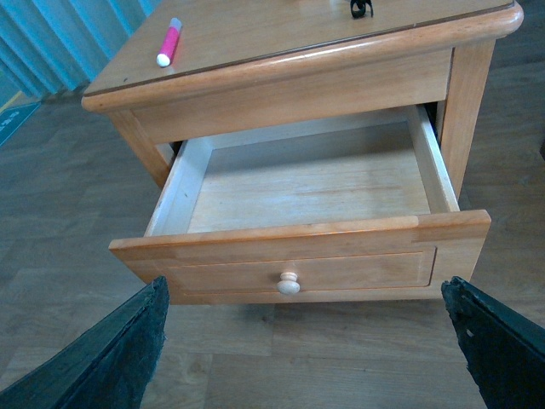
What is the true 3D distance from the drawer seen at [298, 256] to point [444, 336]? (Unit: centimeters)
approx 41.2 cm
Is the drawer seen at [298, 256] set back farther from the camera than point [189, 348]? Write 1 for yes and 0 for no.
0
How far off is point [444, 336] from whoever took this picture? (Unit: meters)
The camera is 0.586 m from point [444, 336].
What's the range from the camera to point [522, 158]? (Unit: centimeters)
Approximately 76.7 cm.
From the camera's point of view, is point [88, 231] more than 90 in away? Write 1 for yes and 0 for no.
0
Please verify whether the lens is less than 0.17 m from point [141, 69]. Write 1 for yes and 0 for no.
0
